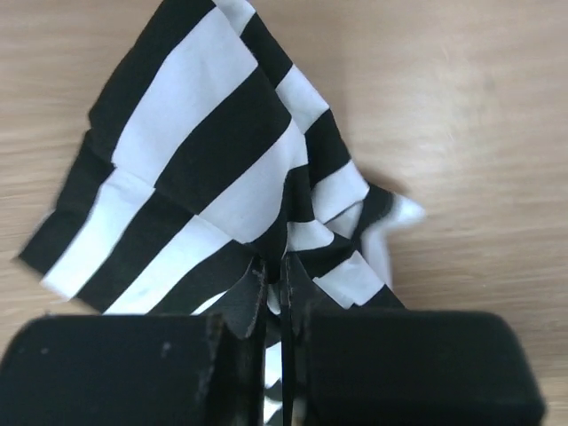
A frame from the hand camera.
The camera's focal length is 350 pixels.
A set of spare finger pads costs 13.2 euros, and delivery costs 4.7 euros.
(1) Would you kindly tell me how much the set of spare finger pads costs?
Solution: 13.2 euros
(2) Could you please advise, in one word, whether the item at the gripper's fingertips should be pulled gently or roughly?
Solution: Gently
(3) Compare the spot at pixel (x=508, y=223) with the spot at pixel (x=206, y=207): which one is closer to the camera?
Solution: spot at pixel (x=206, y=207)
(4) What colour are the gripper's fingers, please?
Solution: The gripper's fingers are black.
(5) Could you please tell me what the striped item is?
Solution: A piece of cloth
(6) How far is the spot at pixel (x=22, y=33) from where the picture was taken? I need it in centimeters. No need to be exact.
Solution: 15
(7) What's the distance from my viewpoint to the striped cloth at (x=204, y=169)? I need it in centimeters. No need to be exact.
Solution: 15
